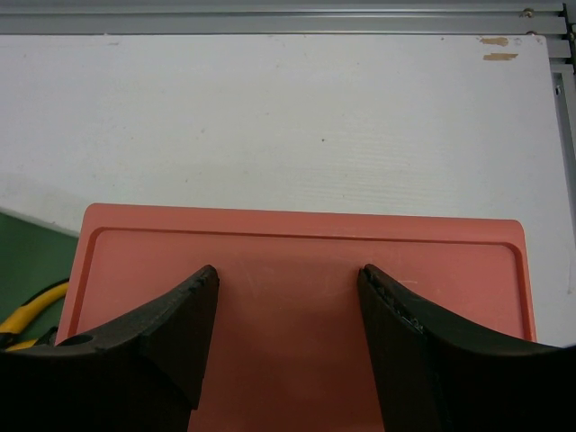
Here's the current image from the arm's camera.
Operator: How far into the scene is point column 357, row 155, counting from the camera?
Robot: Close to 31.9 cm.
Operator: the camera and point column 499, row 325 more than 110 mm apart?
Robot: yes
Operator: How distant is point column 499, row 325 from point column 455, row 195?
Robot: ~18.0 cm
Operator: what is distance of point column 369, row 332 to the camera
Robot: That's 13.3 cm.
